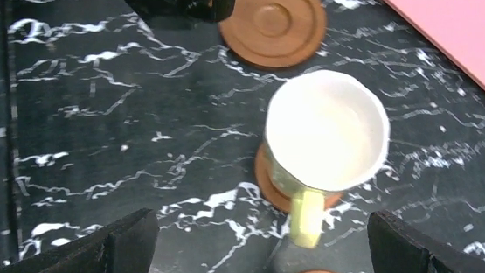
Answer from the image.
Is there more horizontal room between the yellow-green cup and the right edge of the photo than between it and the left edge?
No.
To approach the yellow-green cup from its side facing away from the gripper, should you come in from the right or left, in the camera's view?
Right.
